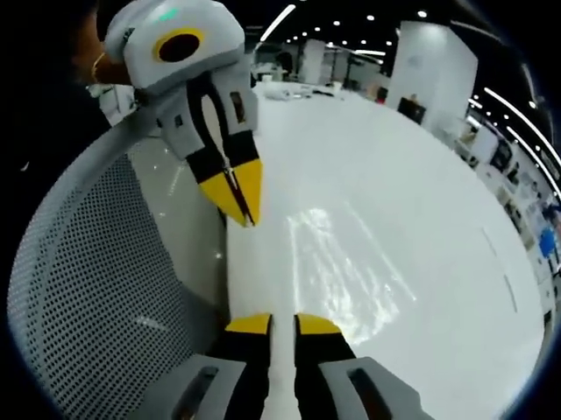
Question: Depth of point x=302, y=71 from the viewer, in centimeters? Leave out the unit.
Answer: 390

Question: Depth of point x=176, y=128 from the viewer, in centimeters? Leave out the unit.
Answer: 10

Question: Depth of point x=328, y=98 from the viewer, in centimeters? Leave out the unit.
Answer: 87

Question: Depth of point x=228, y=121 from the viewer, in centimeters? Leave out the unit.
Answer: 11

